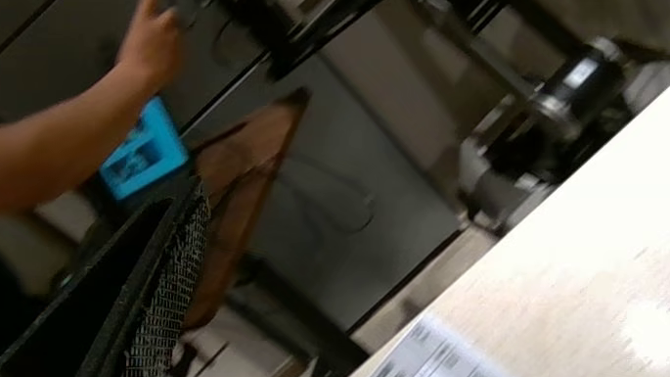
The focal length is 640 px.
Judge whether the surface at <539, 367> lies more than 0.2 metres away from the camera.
yes
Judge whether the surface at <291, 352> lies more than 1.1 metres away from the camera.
yes
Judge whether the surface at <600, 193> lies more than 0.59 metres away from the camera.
no
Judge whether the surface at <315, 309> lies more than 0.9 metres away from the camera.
yes
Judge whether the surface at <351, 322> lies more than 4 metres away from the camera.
no
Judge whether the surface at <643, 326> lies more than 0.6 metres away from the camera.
no
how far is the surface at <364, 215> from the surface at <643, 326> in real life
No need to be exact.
1.5 metres
